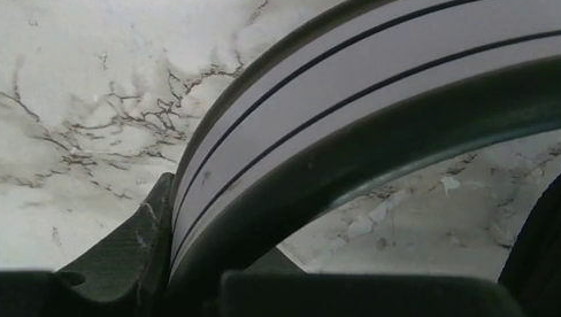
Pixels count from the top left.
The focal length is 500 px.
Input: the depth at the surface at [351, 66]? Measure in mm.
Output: 77
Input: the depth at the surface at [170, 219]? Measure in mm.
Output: 101
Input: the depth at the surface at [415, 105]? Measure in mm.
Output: 66
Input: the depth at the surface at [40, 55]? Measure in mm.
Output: 190
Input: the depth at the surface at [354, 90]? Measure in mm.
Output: 73
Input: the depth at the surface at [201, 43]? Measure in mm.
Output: 192
